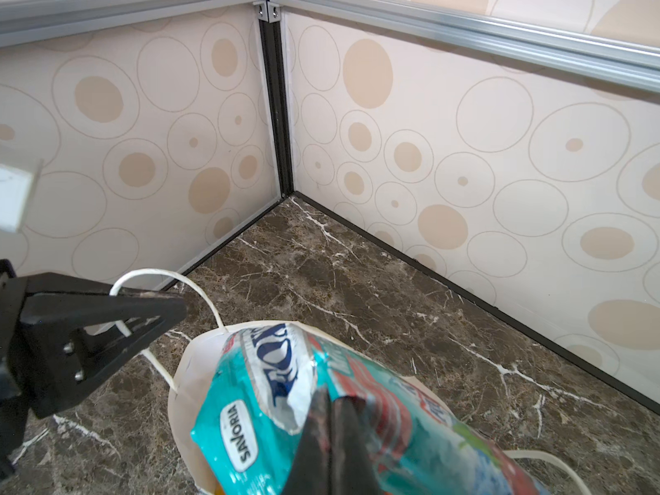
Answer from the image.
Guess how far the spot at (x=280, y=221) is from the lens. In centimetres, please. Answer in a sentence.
In camera coordinates, the spot at (x=280, y=221) has a depth of 71.4 centimetres.
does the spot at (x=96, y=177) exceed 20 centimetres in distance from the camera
Yep.
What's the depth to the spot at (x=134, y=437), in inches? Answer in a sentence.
In this image, the depth of the spot at (x=134, y=437) is roughly 16.6 inches.
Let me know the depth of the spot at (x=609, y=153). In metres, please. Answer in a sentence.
The depth of the spot at (x=609, y=153) is 0.355 metres.
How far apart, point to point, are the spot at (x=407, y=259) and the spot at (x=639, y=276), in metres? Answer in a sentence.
distance from the spot at (x=407, y=259) to the spot at (x=639, y=276) is roughly 0.378 metres
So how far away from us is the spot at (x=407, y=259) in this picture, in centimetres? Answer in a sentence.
The depth of the spot at (x=407, y=259) is 66.8 centimetres.
